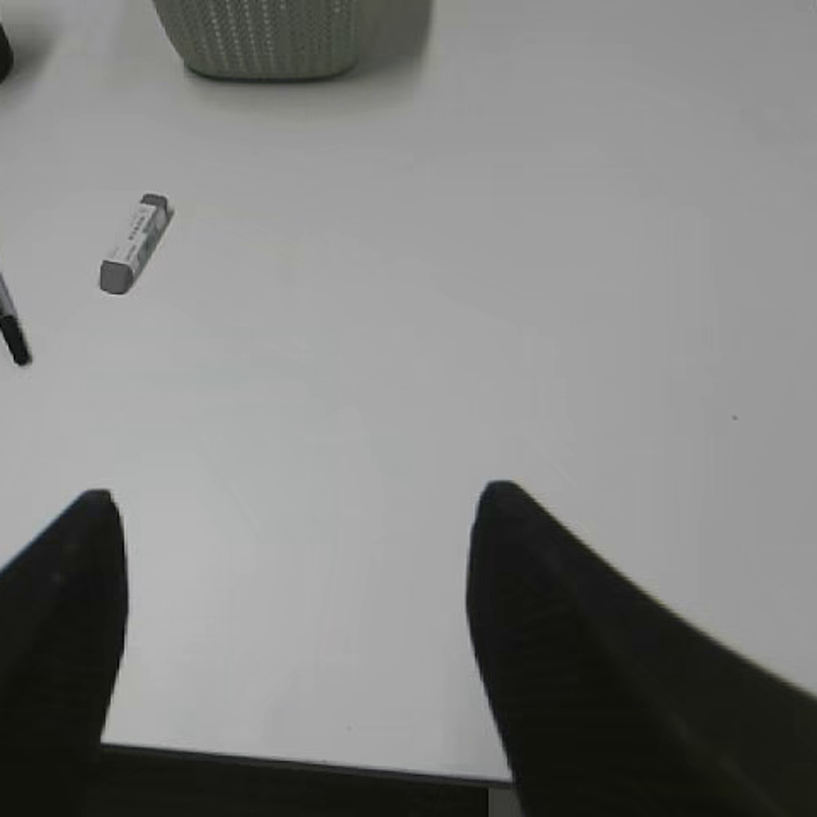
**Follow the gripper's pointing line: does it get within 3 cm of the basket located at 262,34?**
No

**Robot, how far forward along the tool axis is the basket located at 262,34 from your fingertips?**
About 429 mm along the axis.

